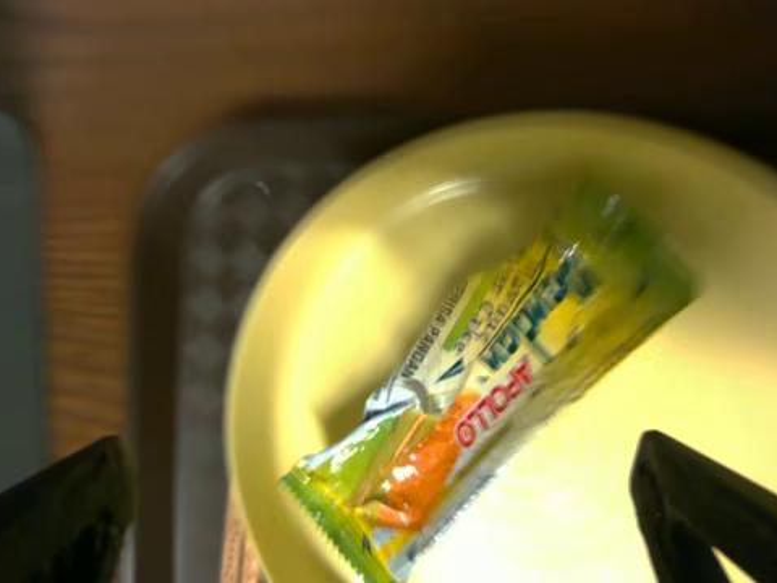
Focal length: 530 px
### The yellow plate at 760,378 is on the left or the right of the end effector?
right

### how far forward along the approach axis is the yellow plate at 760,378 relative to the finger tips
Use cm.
4.1 centimeters

